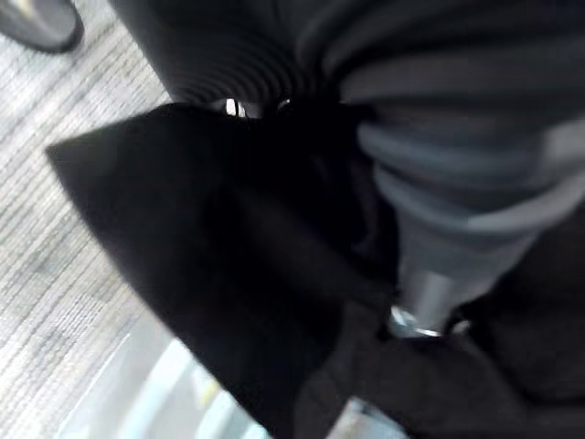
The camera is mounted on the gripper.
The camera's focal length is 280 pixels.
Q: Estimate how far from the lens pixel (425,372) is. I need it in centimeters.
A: Approximately 10.0cm
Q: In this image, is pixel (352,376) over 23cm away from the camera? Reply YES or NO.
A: NO
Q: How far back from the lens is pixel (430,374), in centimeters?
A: Approximately 10.0cm
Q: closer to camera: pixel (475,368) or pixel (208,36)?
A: Pixel (208,36)
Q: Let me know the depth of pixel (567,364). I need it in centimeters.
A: Approximately 9.1cm
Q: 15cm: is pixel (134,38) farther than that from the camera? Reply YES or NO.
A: NO
